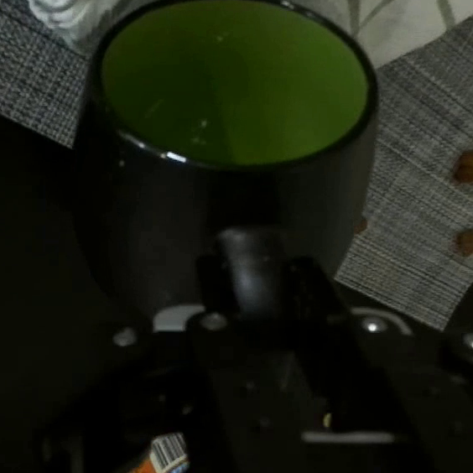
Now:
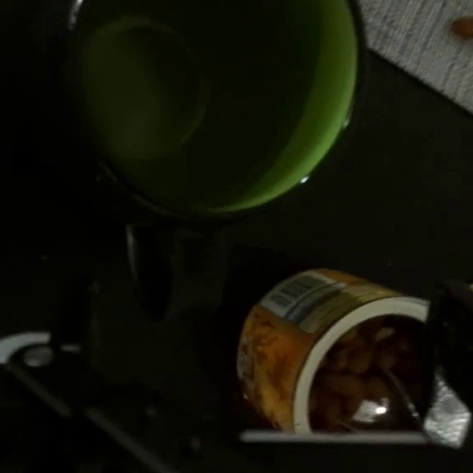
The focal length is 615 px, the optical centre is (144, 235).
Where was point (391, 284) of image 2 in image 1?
hidden
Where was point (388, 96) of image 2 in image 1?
hidden
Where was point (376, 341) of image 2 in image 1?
out of view
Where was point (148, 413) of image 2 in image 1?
on the gripper
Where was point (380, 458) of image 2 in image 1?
on the gripper
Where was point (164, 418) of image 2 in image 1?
on the gripper
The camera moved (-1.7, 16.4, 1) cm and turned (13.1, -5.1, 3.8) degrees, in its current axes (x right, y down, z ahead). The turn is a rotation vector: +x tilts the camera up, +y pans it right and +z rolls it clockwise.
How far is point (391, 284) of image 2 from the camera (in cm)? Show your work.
In image 1: hidden, so can't triangulate
Depth ≈ 32.8 cm
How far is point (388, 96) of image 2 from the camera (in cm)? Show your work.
In image 1: hidden, so can't triangulate
Depth ≈ 30.8 cm
